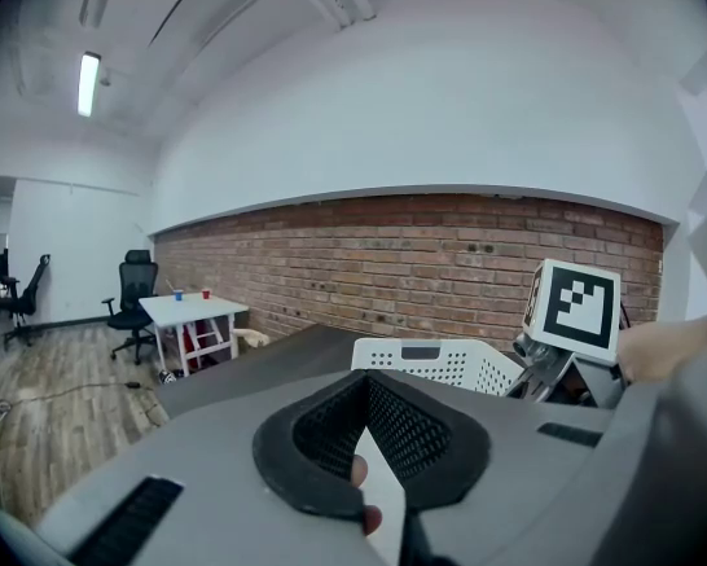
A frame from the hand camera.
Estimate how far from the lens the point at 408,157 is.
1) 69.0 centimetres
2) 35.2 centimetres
1) 69.0 centimetres
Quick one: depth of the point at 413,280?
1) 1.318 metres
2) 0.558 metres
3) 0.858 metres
3) 0.858 metres
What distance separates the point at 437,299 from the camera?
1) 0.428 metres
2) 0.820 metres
2) 0.820 metres
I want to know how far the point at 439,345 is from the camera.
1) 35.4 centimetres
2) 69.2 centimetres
1) 35.4 centimetres
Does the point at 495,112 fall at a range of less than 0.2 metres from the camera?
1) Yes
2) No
2) No
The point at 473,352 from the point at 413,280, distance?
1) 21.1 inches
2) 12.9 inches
1) 21.1 inches
